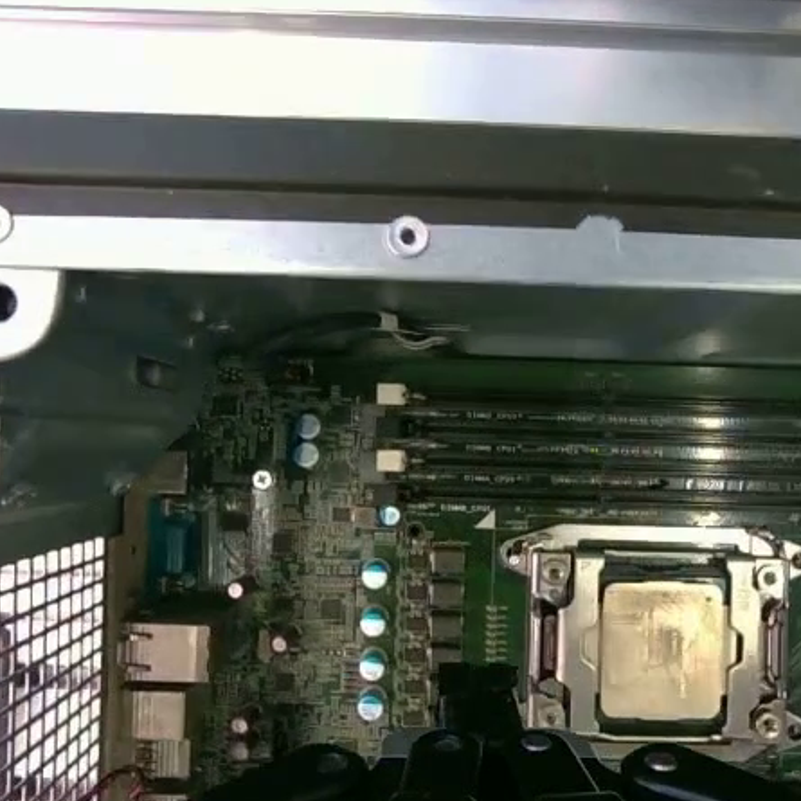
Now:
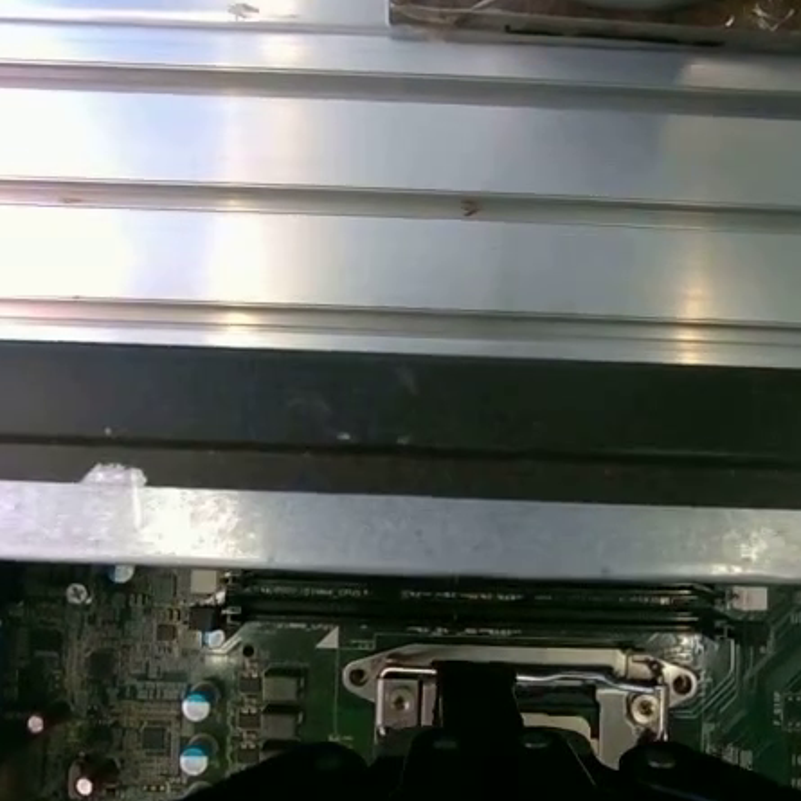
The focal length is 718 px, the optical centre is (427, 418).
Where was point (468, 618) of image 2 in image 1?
[611, 500]
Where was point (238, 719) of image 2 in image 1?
[407, 591]
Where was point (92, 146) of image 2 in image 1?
[251, 85]
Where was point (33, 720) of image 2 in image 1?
[233, 587]
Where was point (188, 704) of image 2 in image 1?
[366, 574]
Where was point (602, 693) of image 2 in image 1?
[732, 565]
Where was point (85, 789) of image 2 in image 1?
[280, 646]
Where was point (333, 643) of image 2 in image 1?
[491, 524]
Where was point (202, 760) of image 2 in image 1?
[380, 623]
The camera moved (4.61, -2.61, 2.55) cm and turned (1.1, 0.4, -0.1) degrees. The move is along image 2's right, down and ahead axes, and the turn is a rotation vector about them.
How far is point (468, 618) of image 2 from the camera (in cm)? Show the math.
Same point in image 1: (611, 500)
Lens distortion: small
Without the rotation = (611, 500) rotated by (-1.1, -0.4, 0.1) degrees = (606, 514)
Disparity in x = 606 − 468 = 138 px
Pixels from centre = 606 − 427 = 179 px
Depth = (focal length × move right − pixels from centre × move ahead) ÷ disparity = (718 × 4.61 − 179 × 2.55) ÷ 138 = (3309.98 − 456.45) ÷ 138 = 2853.53 ÷ 138 = 20.7 cm
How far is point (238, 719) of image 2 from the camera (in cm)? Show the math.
Same point in image 1: (407, 591)
Lens distortion: small
Without the rotation = (407, 591) rotated by (-1.1, -0.4, 0.1) degrees = (402, 606)
Disparity in x = 402 − 238 = 164 px
Pixels from centre = 402 − 427 = -25 px
Depth = (focal length × move right − pixels from centre × move ahead) ÷ disparity = (718 × 4.61 − (-25) × 2.55) ÷ 164 = (3309.98 − (-63.75)) ÷ 164 = 3373.73 ÷ 164 = 20.6 cm
